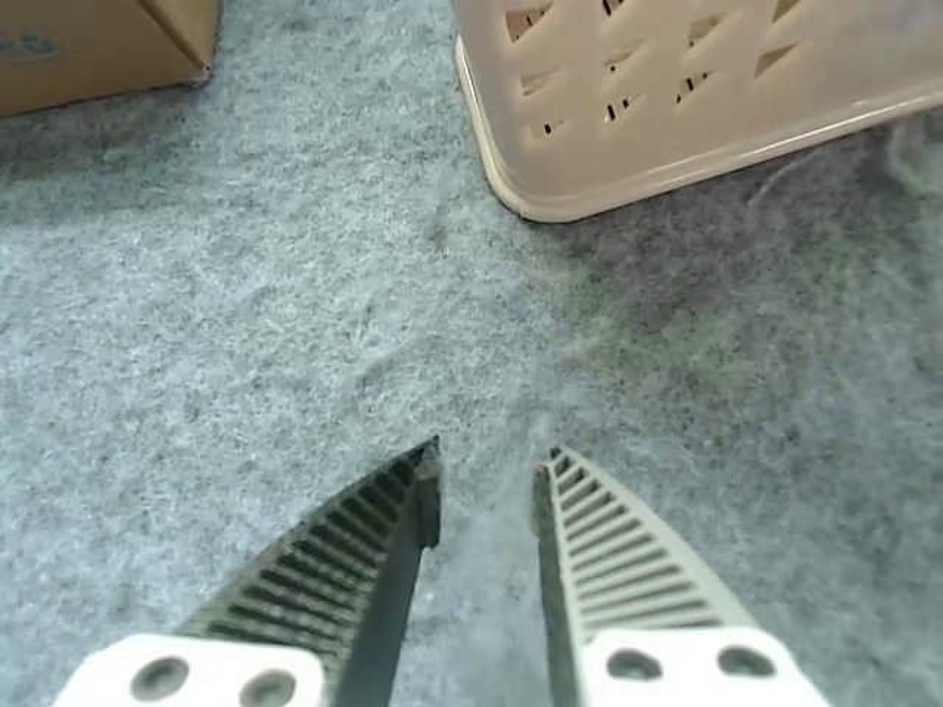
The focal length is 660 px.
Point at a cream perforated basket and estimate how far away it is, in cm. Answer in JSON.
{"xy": [607, 103], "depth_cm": 13.2}
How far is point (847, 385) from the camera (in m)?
0.14
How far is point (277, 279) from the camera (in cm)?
18.1
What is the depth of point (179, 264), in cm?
19.0
